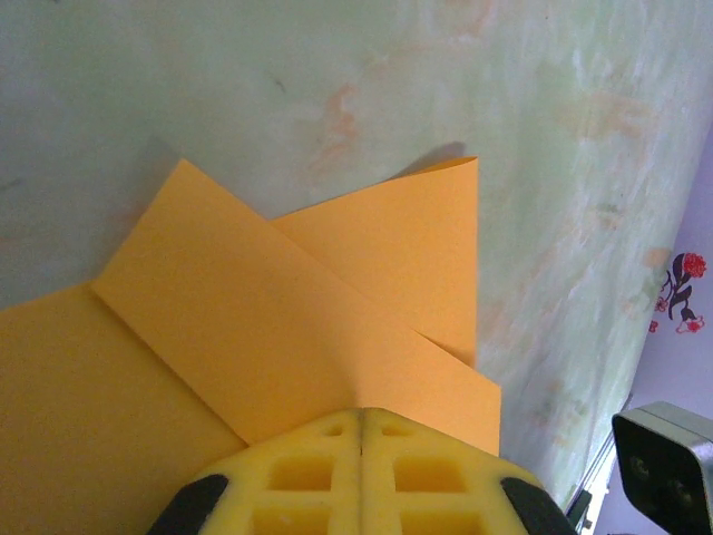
Is the spot at (701, 321) further away from the camera than the spot at (403, 144)? Return a boolean.

true

Which is further off, the paper seen at (279, 289) or the spot at (457, 317)?

The spot at (457, 317), it's more distant.

How far is the spot at (374, 171) from me, looking through this camera (cm)?

Roughly 8.0 cm.

How far away does the spot at (304, 342) sit from the point where this was shot (cm)?

Maybe 7.4 cm.

